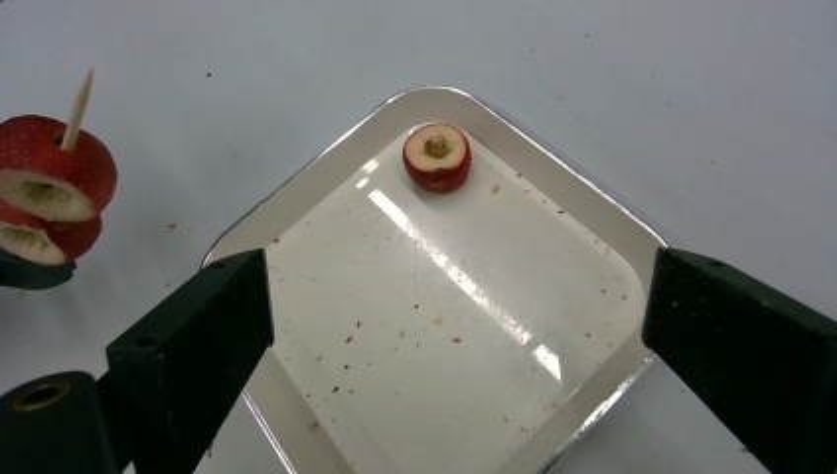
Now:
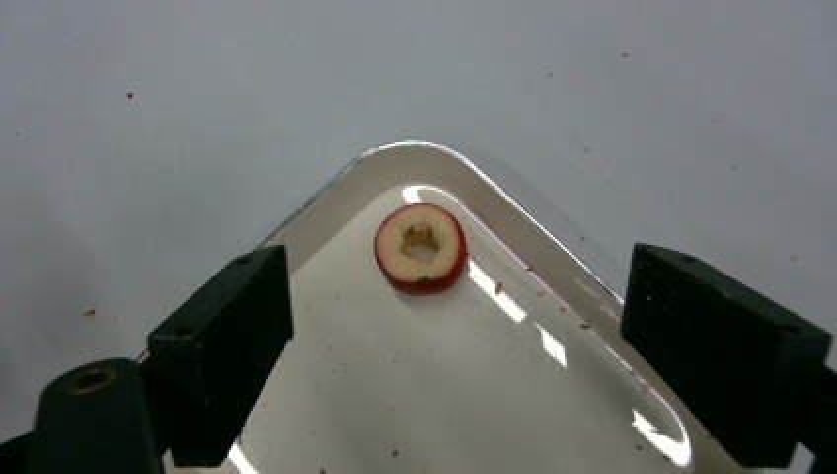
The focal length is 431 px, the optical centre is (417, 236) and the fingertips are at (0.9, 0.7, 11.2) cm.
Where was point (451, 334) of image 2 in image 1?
[459, 221]
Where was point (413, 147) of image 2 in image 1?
[430, 90]
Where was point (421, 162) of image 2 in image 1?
[437, 103]
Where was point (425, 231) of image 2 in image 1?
[440, 142]
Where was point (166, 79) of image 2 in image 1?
[238, 63]
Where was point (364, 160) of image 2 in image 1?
[391, 103]
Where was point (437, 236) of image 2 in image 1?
[449, 143]
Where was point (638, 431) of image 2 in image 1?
[603, 280]
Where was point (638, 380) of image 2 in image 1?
[602, 245]
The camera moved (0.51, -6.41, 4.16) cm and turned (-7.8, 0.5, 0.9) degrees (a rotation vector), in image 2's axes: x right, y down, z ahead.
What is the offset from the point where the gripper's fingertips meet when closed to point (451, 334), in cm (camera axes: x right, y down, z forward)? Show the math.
Same point in image 1: (459, 221)
Lens distortion: small
With the camera's turn undone = (459, 221) rotated by (7.8, -0.5, -0.9) degrees = (455, 161)
Disparity in y = 161 - 334 = -173 px
Pixels from centre = 161 - 236 = -75 px
Depth = (focal length * move down - pixels from centre * move ahead) / disparity = (431 * (-6.41) - (-75) * 4.16) / (-173) = (-2762.71 - (-312)) / (-173) = -2450.71 / (-173) = 14.2 cm
Right of the camera = (x - centre x) * depth / focal length = (451 - 417) * 14.2 / 431 = 1.1 cm
Down from the camera = (y - centre y) * depth / focal length = (334 - 236) * 14.2 / 431 = 3.2 cm
Offset = (right, down, depth) - fingertips = (1.1, 3.2, 14.2) - (0.9, 0.7, 11.2) = (0.2, 2.5, 3.0) cm
Would the fingertips close on that exact spot? no
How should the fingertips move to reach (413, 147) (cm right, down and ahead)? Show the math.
Same point in image 1: (430, 90)
Lens distortion: small
With the camera's turn undone = (430, 90) rotated by (7.8, -0.5, -0.9) degrees = (424, 21)
Disparity in y = 21 - 147 = -126 px
Pixels from centre = 21 - 236 = -215 px
Depth = (focal length * move down - pixels from centre * move ahead) / disparity = (431 * (-6.41) - (-215) * 4.16) / (-126) = (-2762.71 - (-894.4)) / (-126) = -1868.31 / (-126) = 14.8 cm
Right of the camera = (x - centre x) * depth / focal length = (413 - 417) * 14.8 / 431 = -0.1 cm
Down from the camera = (y - centre y) * depth / focal length = (147 - 236) * 14.8 / 431 = -3.1 cm
Offset = (right, down, depth) - fingertips = (-0.1, -3.1, 14.8) - (0.9, 0.7, 11.2) = (-1.0, -3.8, 3.6) cm
Would the fingertips close on that exact spot? no
